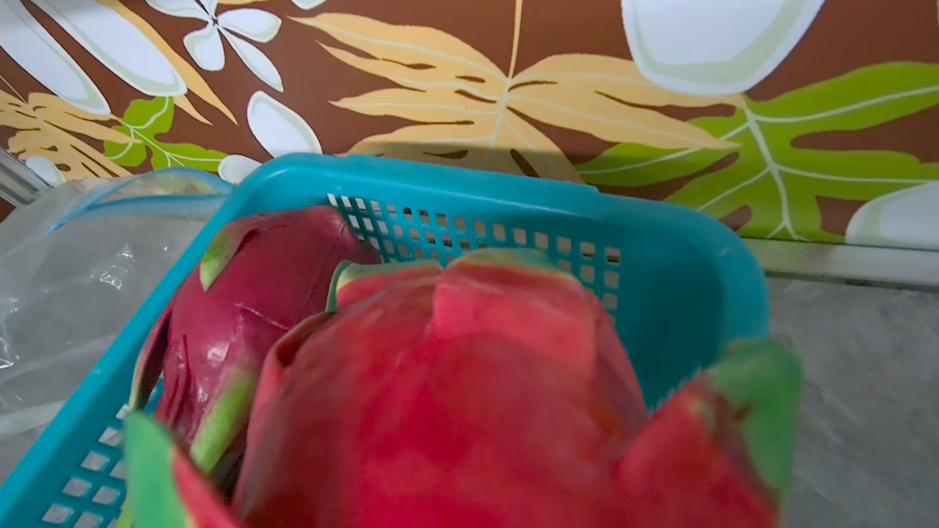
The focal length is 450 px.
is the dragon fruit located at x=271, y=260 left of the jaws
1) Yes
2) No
1) Yes
